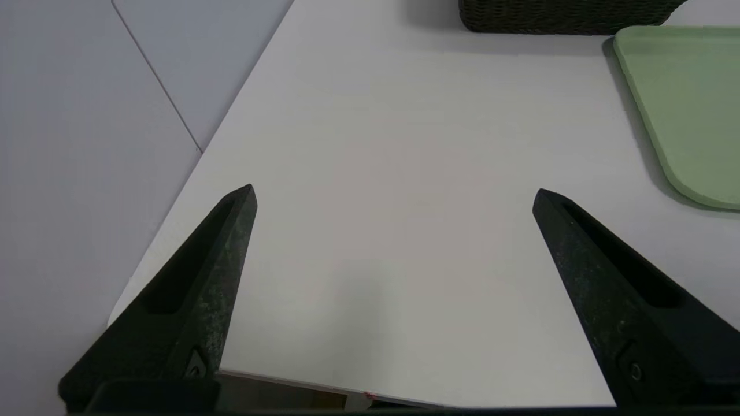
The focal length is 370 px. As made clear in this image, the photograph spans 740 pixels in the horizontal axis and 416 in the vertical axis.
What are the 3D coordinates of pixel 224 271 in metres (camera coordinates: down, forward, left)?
(0.015, 0.091, 0.036)

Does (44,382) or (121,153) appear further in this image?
(121,153)

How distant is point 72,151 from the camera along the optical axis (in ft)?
0.78

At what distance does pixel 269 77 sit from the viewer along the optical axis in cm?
44.8

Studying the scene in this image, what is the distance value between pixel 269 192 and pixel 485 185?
192mm

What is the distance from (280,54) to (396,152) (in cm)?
23.6

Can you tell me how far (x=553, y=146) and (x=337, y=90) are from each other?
23.4 centimetres

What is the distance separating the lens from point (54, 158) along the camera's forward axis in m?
0.23

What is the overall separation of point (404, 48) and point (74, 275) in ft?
1.33

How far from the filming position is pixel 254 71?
1.503 feet

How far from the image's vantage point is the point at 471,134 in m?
0.36

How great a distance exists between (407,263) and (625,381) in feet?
0.68

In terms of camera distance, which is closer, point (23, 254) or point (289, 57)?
point (23, 254)

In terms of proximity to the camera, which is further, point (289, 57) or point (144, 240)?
point (289, 57)

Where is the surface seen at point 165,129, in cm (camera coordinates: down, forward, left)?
(-7.0, 31.9, 17.6)

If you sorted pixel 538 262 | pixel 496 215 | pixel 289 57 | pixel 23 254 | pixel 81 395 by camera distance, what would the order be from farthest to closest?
1. pixel 289 57
2. pixel 496 215
3. pixel 538 262
4. pixel 23 254
5. pixel 81 395

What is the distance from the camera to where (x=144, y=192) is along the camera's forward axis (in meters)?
0.30

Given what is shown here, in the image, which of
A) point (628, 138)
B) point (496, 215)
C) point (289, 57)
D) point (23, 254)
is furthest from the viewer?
point (289, 57)

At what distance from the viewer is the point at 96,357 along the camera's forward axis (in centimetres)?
6.4

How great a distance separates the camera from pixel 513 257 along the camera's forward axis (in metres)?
0.28

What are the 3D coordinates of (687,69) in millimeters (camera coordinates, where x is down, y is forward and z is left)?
(-149, 389, -336)

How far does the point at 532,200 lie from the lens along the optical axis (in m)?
0.31

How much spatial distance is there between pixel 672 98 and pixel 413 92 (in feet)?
0.84
